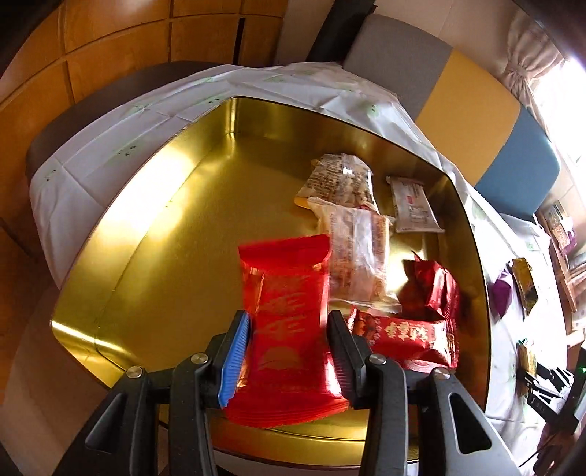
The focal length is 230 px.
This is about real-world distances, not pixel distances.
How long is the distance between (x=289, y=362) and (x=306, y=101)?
39.4cm

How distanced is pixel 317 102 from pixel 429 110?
26.71 inches

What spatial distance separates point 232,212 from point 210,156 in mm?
83

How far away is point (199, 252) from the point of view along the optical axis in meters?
0.161

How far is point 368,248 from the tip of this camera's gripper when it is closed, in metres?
0.075

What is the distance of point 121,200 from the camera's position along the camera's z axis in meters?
0.115

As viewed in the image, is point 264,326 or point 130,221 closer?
point 264,326

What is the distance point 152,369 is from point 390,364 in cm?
13.8

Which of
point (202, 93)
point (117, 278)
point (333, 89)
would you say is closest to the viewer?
point (117, 278)

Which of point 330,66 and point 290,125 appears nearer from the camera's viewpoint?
point 290,125

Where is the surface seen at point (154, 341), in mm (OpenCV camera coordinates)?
(-89, 57, 124)

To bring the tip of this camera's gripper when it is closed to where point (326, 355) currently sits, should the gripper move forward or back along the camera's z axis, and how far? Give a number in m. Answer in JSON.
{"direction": "back", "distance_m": 0.032}

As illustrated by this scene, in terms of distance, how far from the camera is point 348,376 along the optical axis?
0.241ft

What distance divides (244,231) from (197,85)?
1.230 ft

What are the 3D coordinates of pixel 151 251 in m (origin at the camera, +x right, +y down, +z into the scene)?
(-0.106, -0.003, 0.153)

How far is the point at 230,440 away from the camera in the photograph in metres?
0.101

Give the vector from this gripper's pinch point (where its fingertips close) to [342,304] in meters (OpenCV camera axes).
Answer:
(0.037, -0.002, 0.017)

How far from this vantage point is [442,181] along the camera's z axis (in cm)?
21.5

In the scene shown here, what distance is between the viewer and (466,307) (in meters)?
0.146

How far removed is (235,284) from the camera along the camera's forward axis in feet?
0.508

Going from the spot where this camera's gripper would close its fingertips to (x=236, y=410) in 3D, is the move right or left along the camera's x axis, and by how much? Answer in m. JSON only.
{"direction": "left", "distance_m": 0.024}

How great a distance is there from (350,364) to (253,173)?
19.2cm

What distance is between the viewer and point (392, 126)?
0.357 meters

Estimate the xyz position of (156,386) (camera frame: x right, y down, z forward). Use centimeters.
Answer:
(-4.9, 4.8, 6.3)

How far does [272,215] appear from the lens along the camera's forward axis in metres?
0.189

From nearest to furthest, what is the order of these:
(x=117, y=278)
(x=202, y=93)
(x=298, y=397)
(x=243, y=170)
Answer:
(x=298, y=397) < (x=117, y=278) < (x=243, y=170) < (x=202, y=93)
